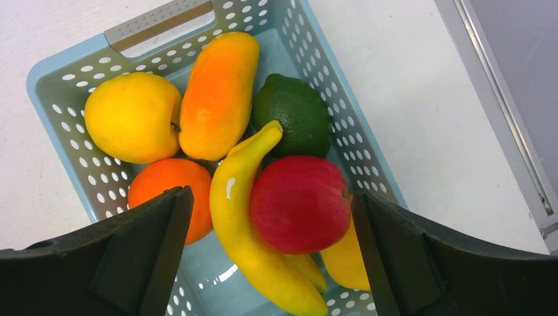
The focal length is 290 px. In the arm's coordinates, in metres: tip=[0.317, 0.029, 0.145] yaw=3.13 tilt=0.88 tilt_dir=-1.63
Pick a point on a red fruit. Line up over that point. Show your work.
Red fruit: at (301, 202)
Spot straight below the gripper: (267, 183)
Gap right in the image ≈ 0.022 m
Gap up in the image ≈ -0.012 m
Image right, in the arm's axes = (cos(yaw), sin(yaw)) = (cos(3.13), sin(3.13)) = (-1.000, 0.012)
Image up, in the arm's axes = (-sin(yaw), cos(yaw)) = (-0.012, -1.000)
Move = gap right × image right + gap up × image up = 0.022 × (-1.000, 0.012) + (-0.012) × (-0.012, -1.000) = (-0.022, 0.012) m
Goal = tip + move = (0.317, 0.029) + (-0.022, 0.012) = (0.295, 0.041) m
Distance to move = √((-0.022)² + 0.012²) = 0.025 m
Lined up before moving (within 0.02 m)? 0.025 ≥ 0.02, so no
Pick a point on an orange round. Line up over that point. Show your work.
Orange round: at (171, 172)
Spot straight below the gripper: (267, 183)
Gap right in the image ≈ -0.075 m
Gap up in the image ≈ 0.007 m
Image right, in the arm's axes = (cos(yaw), sin(yaw)) = (cos(3.13), sin(3.13)) = (-1.000, 0.012)
Image up, in the arm's axes = (-sin(yaw), cos(yaw)) = (-0.012, -1.000)
Move = gap right × image right + gap up × image up = -0.075 × (-1.000, 0.012) + 0.007 × (-0.012, -1.000) = (0.075, -0.008) m
Goal = tip + move = (0.317, 0.029) + (0.075, -0.008) = (0.392, 0.021) m
Distance to move = √(0.075² + (-0.008)²) = 0.075 m
Lined up before moving (within 0.02 m)? 0.075 ≥ 0.02, so no
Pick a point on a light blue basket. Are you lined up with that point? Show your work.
Light blue basket: at (214, 292)
Spot straight below the gripper: (267, 183)
Gap right in the image ≈ -0.051 m
Gap up in the image ≈ -0.116 m
Image right, in the arm's axes = (cos(yaw), sin(yaw)) = (cos(3.13), sin(3.13)) = (-1.000, 0.012)
Image up, in the arm's axes = (-sin(yaw), cos(yaw)) = (-0.012, -1.000)
Move = gap right × image right + gap up × image up = -0.051 × (-1.000, 0.012) + (-0.116) × (-0.012, -1.000) = (0.052, 0.115) m
Goal = tip + move = (0.317, 0.029) + (0.052, 0.115) = (0.369, 0.144) m
Distance to move = √(0.052² + 0.115²) = 0.126 m
Lined up (within 0.02 m)? 0.126 ≥ 0.02, so no
